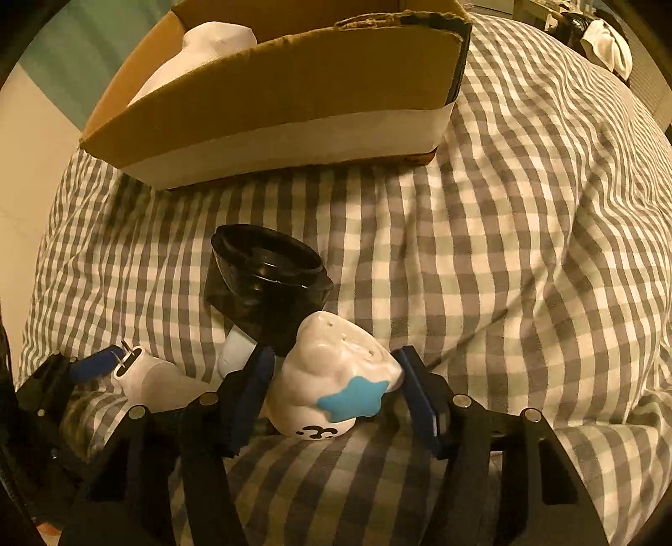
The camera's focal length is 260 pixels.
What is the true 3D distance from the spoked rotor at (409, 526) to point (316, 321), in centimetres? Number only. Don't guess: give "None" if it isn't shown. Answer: None
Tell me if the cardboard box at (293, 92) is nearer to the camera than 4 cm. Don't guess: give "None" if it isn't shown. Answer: no
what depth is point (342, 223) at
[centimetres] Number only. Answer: 15.0
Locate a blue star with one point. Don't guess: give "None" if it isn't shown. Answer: (351, 398)
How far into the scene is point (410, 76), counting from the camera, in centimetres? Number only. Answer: 7.7
